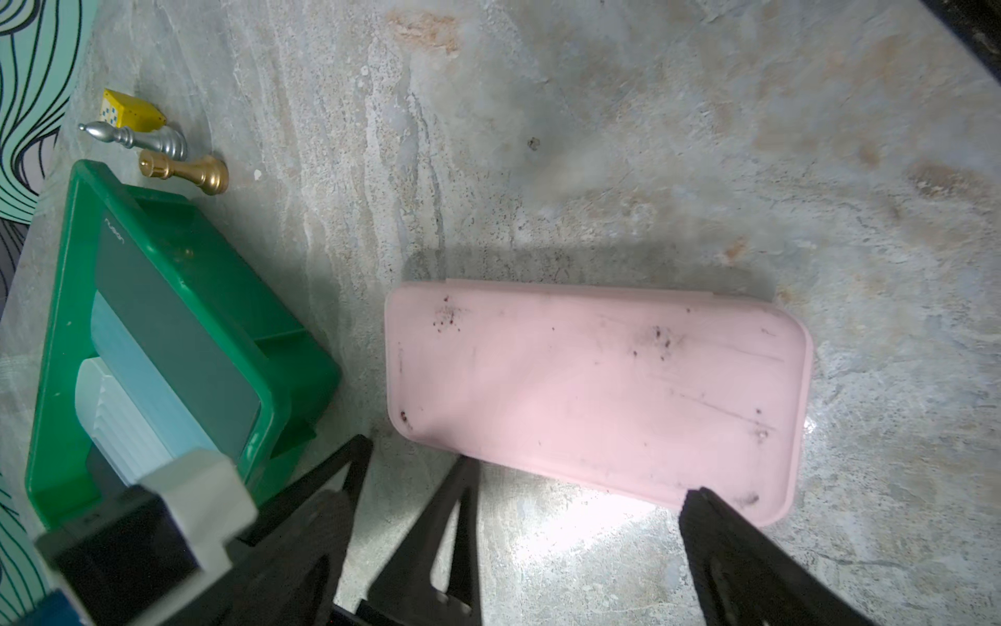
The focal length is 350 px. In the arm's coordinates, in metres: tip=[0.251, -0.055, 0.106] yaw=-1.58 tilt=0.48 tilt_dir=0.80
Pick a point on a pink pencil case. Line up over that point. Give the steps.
Pink pencil case: at (634, 392)
Where the gripper would land: (561, 405)
Error right in the image ≈ 0.032 m
Error up in the image ≈ 0.010 m
Image right, in the arm's axes = (cos(yaw), sin(yaw)) = (cos(-1.58), sin(-1.58)) = (-0.009, -1.000)
Image up, in the arm's axes = (-sin(yaw), cos(yaw)) = (1.000, -0.009)
Move = error right × image right + error up × image up = 0.032 × (-0.009, -1.000) + 0.010 × (1.000, -0.009) = (0.010, -0.032) m
Target = tip + move = (0.251, -0.055) + (0.010, -0.032) = (0.261, -0.087) m
Length of the move = √(0.010² + (-0.032)²) = 0.034 m
Lined up to begin with (within 0.02 m)? 0.034 ≥ 0.02, so no
